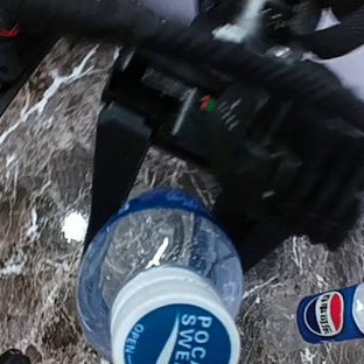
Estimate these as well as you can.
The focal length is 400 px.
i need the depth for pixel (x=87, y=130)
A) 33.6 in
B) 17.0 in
B) 17.0 in

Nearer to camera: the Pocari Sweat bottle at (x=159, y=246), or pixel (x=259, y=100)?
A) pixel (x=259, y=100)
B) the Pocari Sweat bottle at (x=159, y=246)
A) pixel (x=259, y=100)

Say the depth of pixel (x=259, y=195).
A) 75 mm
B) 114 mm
A) 75 mm

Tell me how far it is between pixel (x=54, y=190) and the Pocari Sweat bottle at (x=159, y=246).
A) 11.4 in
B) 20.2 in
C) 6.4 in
A) 11.4 in

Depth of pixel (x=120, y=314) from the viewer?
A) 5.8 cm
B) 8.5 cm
B) 8.5 cm

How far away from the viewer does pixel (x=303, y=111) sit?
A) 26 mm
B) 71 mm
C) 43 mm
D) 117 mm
B) 71 mm

